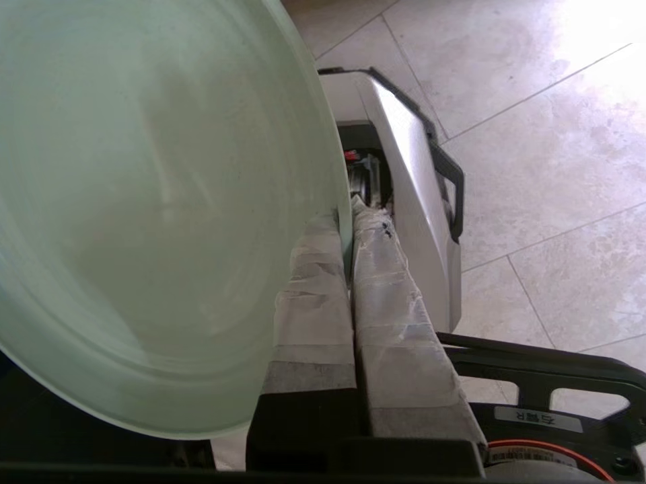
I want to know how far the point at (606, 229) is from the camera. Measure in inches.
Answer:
40.4 in
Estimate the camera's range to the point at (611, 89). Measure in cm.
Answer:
90.9 cm
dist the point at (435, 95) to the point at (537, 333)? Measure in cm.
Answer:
69.0 cm
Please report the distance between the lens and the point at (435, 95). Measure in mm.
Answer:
1014 mm
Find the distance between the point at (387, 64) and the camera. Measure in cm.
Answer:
101.3 cm
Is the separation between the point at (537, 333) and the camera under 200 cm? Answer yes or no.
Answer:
yes
